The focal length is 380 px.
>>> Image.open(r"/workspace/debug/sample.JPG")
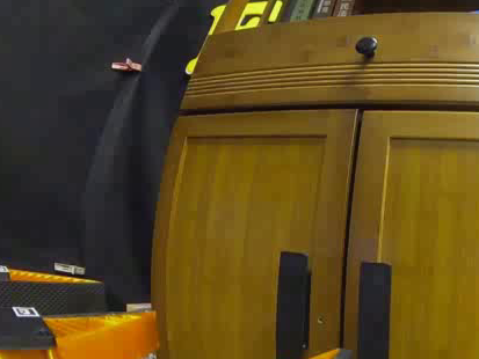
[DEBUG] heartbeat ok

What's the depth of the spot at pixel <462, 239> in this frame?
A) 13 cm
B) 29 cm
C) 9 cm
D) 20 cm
B)
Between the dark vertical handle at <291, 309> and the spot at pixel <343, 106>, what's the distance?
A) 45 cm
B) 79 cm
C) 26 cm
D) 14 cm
C)
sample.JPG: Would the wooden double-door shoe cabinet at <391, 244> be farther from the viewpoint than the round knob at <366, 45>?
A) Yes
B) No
B)
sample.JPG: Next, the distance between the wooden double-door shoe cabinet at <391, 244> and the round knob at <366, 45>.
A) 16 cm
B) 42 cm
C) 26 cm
C)
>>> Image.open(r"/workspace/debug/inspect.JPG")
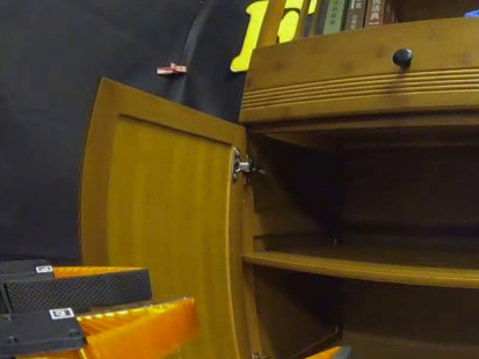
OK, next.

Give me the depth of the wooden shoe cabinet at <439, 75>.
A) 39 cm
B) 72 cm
A)
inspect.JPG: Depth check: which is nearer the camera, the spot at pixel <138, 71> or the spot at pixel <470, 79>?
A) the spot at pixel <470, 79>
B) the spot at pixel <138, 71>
A)
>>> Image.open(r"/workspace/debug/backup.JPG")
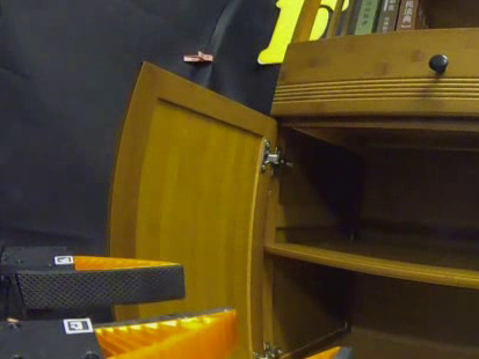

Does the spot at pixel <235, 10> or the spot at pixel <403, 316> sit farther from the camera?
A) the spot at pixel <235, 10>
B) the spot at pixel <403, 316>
A)
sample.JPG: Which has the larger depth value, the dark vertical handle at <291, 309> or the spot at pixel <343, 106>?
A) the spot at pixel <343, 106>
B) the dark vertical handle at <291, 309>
A)
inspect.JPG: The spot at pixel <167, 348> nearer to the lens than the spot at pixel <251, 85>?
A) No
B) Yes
B)
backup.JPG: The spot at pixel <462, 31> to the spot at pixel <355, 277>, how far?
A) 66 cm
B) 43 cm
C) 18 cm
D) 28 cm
A)
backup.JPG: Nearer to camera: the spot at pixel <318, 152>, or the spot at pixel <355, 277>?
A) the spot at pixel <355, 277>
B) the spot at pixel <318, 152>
B)
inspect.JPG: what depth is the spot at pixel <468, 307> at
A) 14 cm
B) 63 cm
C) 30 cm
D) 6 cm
B)
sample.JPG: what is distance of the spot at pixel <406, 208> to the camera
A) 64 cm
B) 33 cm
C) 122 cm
B)
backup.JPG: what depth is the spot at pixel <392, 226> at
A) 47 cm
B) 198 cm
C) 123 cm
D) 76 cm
D)
